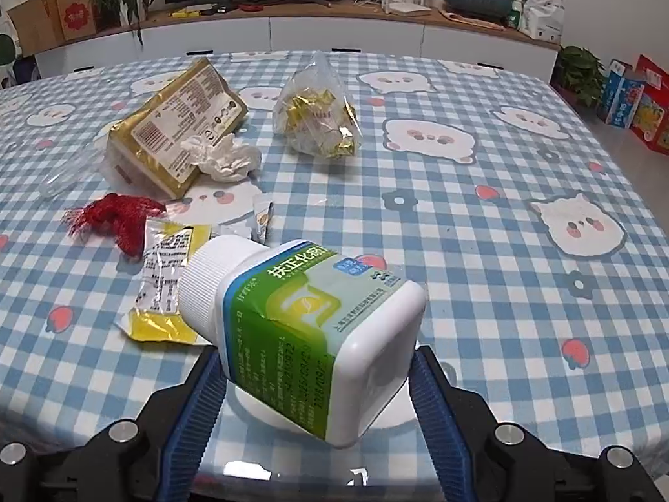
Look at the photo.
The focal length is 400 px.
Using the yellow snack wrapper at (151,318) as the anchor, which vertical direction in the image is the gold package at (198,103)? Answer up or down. up
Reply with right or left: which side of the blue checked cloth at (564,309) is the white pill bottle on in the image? left
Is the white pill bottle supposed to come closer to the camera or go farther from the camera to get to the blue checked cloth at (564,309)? farther
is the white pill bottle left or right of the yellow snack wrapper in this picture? right
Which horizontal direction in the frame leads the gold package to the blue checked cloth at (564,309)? right
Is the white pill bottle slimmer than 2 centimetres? nope
